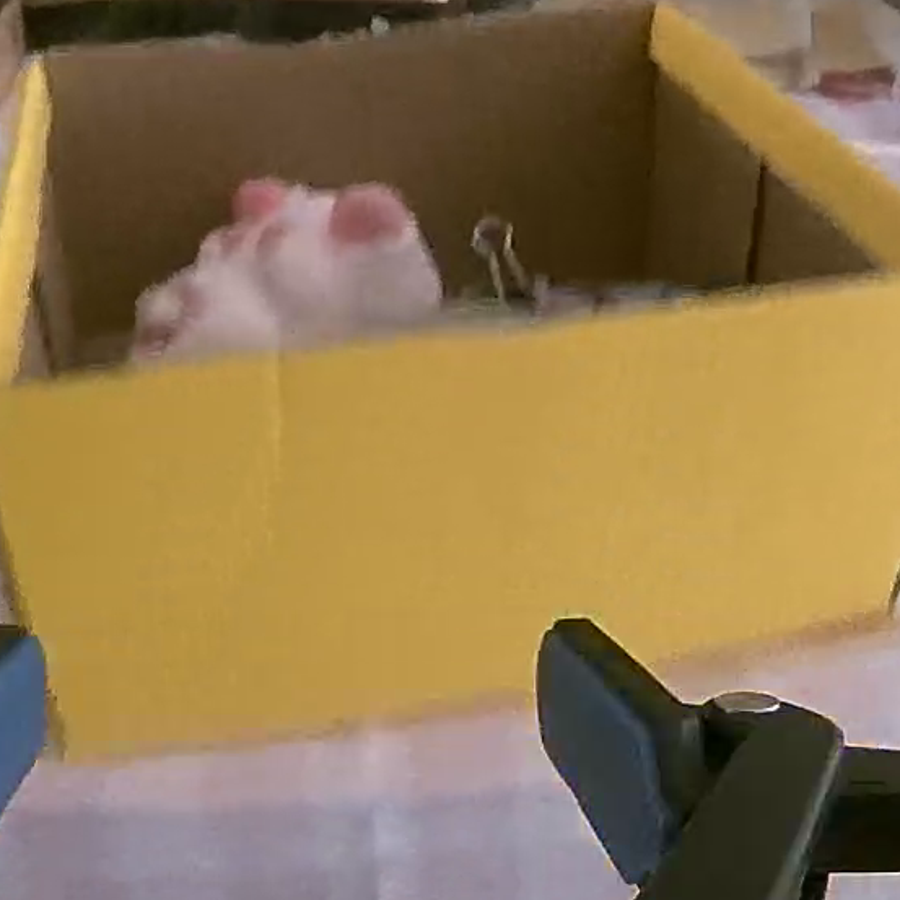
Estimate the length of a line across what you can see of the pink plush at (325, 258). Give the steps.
Physical size ≈ 8.5 cm
Endpoints: (168, 275), (432, 248)
Size in pixels = √((432 − 168)² + (275 − 248)²) = 265 px
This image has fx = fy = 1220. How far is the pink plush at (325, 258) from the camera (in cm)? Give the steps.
Depth = focal length × physical size / size in pixels = 1220 × 8.5 / 265 = 39.1 cm
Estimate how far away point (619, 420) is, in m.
0.262
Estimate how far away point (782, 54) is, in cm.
68.8
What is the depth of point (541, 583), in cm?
28.6
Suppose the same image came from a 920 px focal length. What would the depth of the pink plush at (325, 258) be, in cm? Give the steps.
Depth = focal length × physical size / size in pixels = 920 × 8.5 / 265 = 29.5 cm
